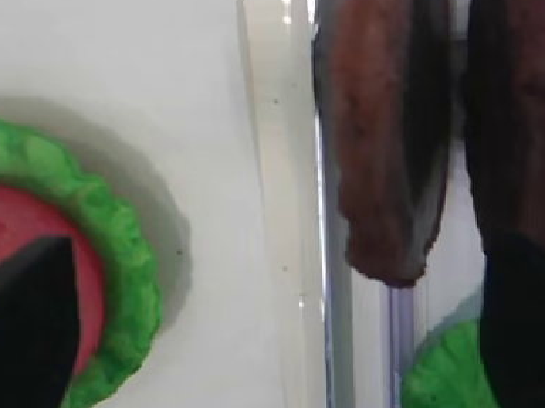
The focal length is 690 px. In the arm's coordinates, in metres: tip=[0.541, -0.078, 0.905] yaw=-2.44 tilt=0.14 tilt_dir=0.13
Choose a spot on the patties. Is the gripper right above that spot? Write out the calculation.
Patties: pixel (391, 119)
Spot straight below the gripper: (317, 109)
Error right in the image ~ 0.020 m
Error up in the image ~ 0.021 m
Image right, in the arm's axes = (cos(yaw), sin(yaw)) = (cos(-2.44), sin(-2.44)) = (-0.764, -0.645)
Image up, in the arm's axes = (-sin(yaw), cos(yaw)) = (0.645, -0.764)
Move = error right * image right + error up * image up = 0.020 * (-0.764, -0.645) + 0.021 * (0.645, -0.764) = (-0.002, -0.029) m
Goal = tip + move = (0.541, -0.078) + (-0.002, -0.029) = (0.539, -0.107) m
Distance to move = sqrt((-0.002)**2 + (-0.029)**2) = 0.029 m
Lined up (within 0.02 m)? 0.029 >= 0.02, so no
